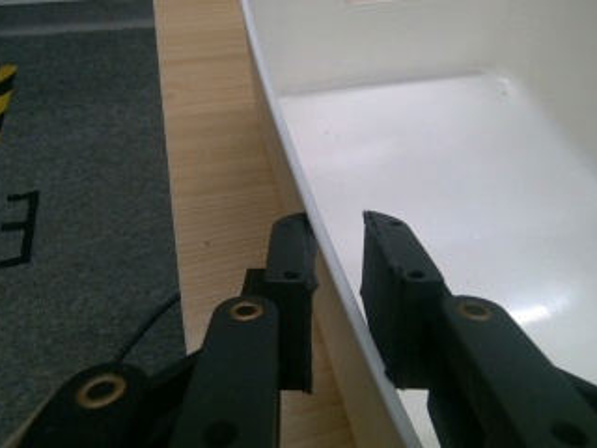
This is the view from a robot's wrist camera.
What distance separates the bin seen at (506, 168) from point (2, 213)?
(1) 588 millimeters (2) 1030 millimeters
2
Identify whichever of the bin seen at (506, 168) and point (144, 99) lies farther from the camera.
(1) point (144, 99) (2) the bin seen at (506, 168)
1
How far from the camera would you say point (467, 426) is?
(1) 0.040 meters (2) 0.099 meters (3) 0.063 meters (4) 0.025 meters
3
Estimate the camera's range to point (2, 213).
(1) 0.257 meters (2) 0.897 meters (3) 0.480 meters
2
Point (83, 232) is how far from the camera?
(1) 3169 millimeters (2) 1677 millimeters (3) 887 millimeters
3
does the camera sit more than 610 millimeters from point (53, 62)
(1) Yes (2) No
1
